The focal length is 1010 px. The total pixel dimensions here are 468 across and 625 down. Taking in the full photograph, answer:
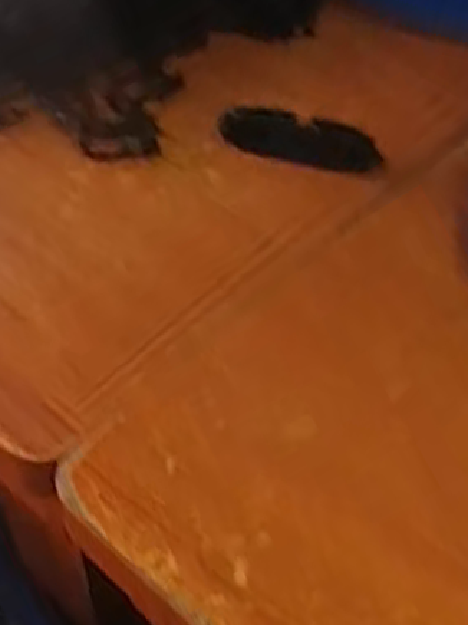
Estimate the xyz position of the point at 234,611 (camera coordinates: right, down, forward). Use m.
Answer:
(0.000, 0.106, 0.351)

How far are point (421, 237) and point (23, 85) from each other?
0.714 ft

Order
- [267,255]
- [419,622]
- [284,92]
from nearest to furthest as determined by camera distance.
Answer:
[419,622] < [267,255] < [284,92]

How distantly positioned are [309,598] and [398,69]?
0.316m

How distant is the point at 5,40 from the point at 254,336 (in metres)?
0.217

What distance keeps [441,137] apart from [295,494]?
23.1cm

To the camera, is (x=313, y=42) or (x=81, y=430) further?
(x=313, y=42)

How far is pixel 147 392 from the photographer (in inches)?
15.89

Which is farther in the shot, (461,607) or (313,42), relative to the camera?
(313,42)

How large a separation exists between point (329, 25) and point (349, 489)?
29.8 cm

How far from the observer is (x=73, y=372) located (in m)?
0.407

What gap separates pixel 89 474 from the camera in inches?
15.12

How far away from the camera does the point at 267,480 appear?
0.385 metres

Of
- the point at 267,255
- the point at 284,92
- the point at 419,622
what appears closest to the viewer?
the point at 419,622

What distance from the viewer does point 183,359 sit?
1.361ft

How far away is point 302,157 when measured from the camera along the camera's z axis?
511 millimetres

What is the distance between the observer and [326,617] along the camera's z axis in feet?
1.152

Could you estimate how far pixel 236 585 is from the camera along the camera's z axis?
14.08 inches

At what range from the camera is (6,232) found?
1.529 feet

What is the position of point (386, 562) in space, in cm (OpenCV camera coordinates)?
(5.6, 9.2, 36.6)

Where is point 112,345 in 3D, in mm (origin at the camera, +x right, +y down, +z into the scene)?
(-50, 14, 418)

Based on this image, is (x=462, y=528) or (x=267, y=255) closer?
(x=462, y=528)

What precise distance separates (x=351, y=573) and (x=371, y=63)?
1.000ft
